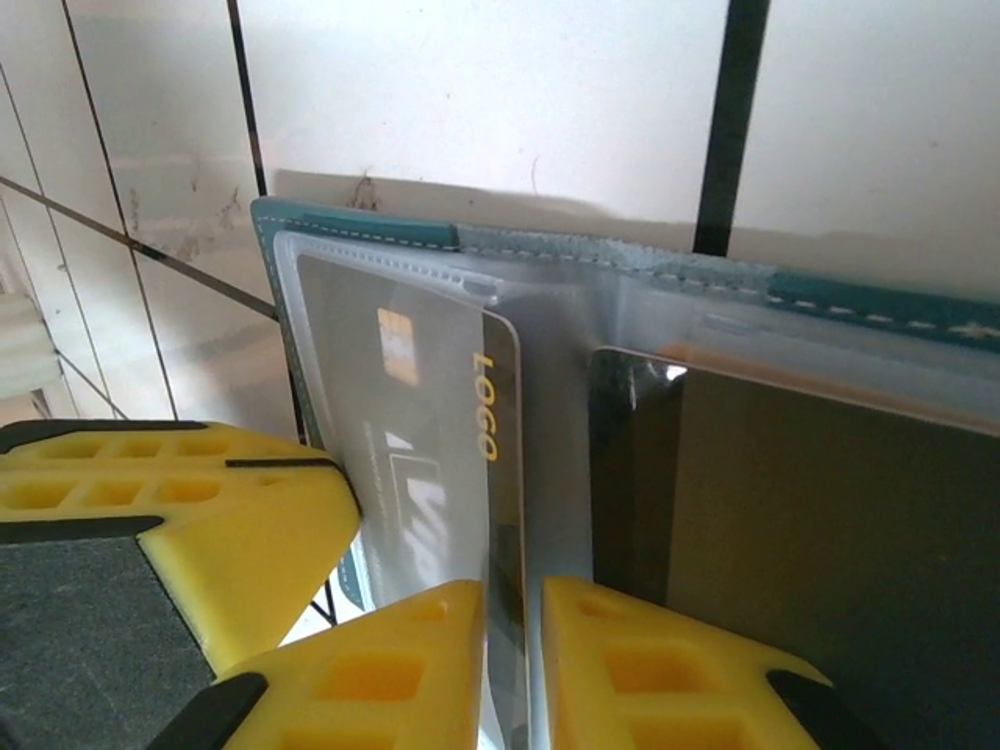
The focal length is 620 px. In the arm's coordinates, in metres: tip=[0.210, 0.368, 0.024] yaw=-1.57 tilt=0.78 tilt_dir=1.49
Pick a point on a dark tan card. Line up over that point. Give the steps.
Dark tan card: at (828, 532)
Spot straight below the gripper: (521, 603)
Error right in the image ≈ 0.038 m
Error up in the image ≈ 0.030 m
Image right, in the arm's axes = (cos(yaw), sin(yaw)) = (cos(-1.57), sin(-1.57)) = (0.001, -1.000)
Image up, in the arm's axes = (-sin(yaw), cos(yaw)) = (1.000, 0.001)
Move = error right × image right + error up × image up = 0.038 × (0.001, -1.000) + 0.030 × (1.000, 0.001) = (0.030, -0.038) m
Target = tip + move = (0.210, 0.368) + (0.030, -0.038) = (0.240, 0.330) m
Length of the move = √(0.030² + (-0.038)²) = 0.048 m
Lined up already (within 0.02 m)? 0.048 ≥ 0.02, so no
